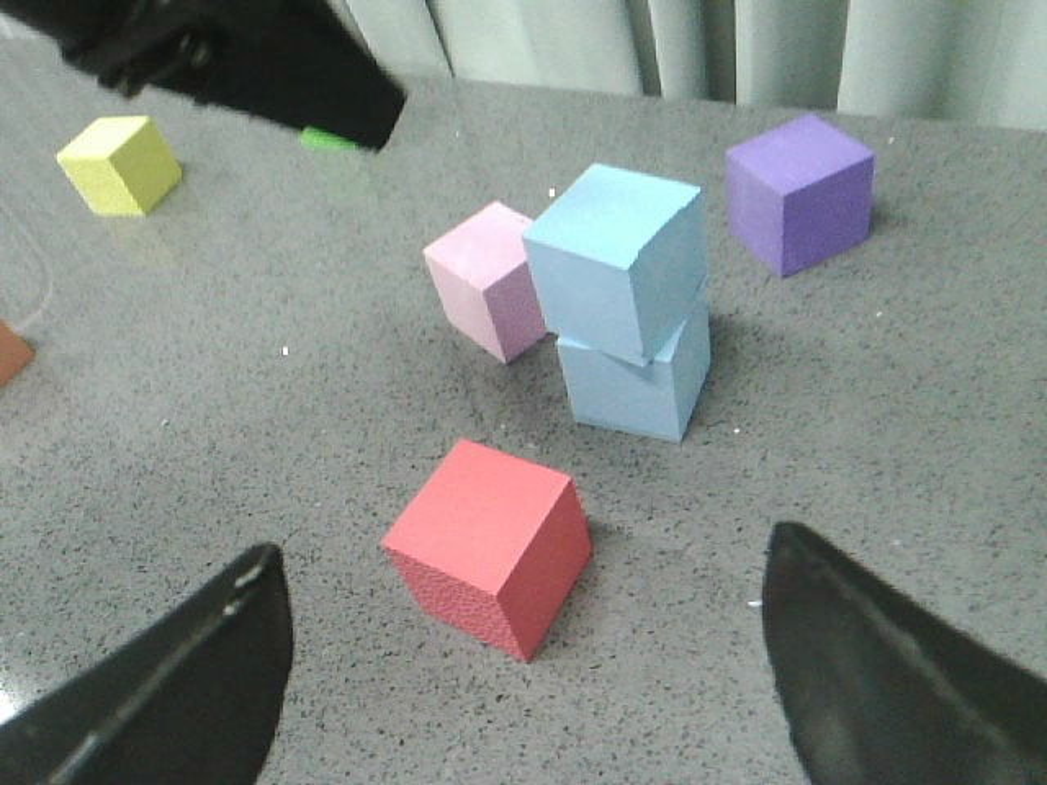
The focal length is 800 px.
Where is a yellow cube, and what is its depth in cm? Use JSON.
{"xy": [120, 164], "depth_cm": 68.5}
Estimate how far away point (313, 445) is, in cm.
47.6
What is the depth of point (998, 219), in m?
0.480
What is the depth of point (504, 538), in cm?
33.0
